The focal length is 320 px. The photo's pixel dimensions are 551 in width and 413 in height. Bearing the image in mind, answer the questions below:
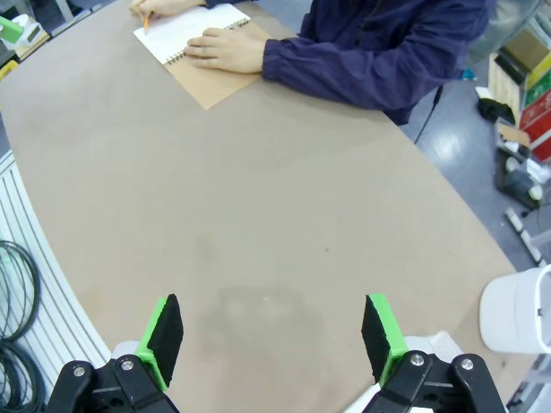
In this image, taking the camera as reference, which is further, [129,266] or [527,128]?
[527,128]

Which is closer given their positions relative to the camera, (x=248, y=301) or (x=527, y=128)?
(x=248, y=301)

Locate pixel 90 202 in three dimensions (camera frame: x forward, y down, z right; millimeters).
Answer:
(459, -8, -292)

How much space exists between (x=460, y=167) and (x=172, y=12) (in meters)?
1.550

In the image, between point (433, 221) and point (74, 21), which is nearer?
point (433, 221)

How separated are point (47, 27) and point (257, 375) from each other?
103.77 inches

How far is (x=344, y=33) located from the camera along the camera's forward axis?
631mm

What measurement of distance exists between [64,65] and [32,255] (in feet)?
1.343

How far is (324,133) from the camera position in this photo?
0.529 meters

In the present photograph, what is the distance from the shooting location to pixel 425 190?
511 mm

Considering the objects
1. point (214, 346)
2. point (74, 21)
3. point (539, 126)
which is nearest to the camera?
point (214, 346)

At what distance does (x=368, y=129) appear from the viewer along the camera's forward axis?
0.540m

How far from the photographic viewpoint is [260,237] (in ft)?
1.523

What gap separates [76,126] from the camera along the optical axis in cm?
49.9

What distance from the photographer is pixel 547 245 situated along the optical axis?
1445 mm

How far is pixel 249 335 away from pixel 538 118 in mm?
2000

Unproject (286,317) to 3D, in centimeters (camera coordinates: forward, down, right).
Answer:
(43.1, 15.3, 1.5)

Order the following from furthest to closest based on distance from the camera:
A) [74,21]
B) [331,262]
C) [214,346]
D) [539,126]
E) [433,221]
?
[74,21]
[539,126]
[433,221]
[331,262]
[214,346]

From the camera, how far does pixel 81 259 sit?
0.430 meters

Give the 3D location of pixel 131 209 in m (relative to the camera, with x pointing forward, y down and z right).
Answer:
(0.461, 0.004, -0.218)

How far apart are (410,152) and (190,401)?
1.734 ft

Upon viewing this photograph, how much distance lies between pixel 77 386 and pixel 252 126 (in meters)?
0.485

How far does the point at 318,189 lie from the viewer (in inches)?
19.51
